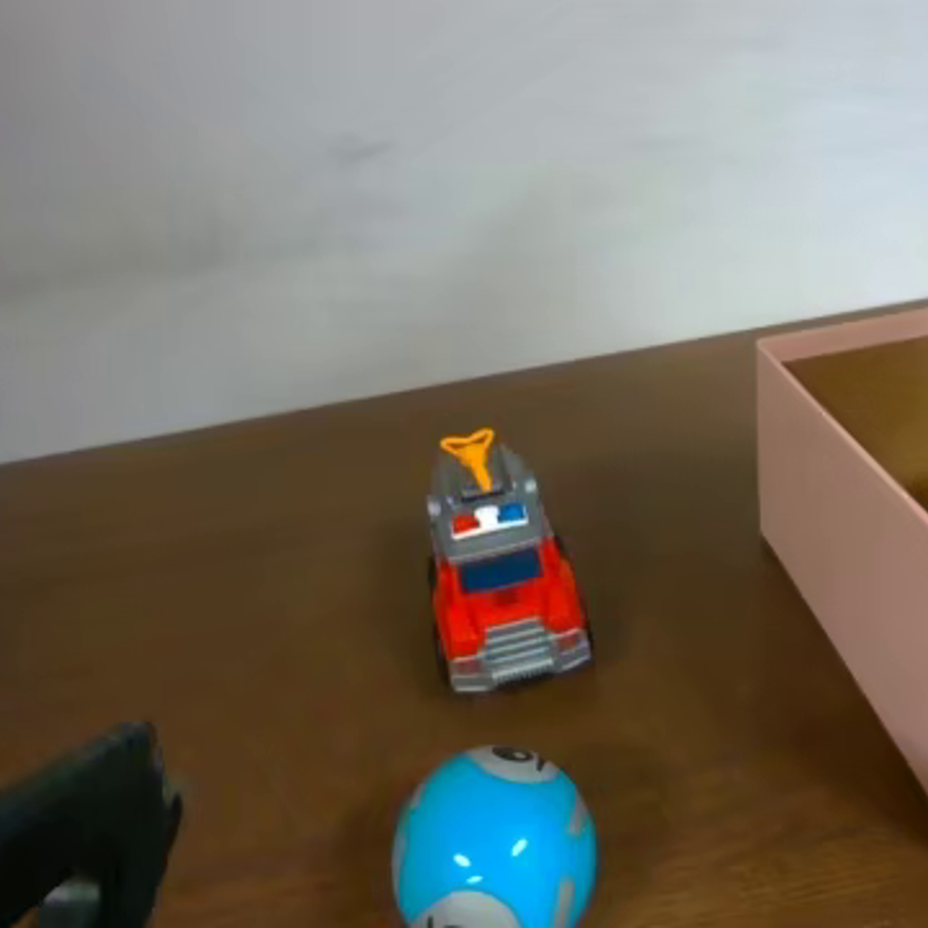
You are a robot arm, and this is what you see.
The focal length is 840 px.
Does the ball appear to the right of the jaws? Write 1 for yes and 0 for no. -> 0
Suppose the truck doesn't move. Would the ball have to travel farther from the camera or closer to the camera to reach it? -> farther
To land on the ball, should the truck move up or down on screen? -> down
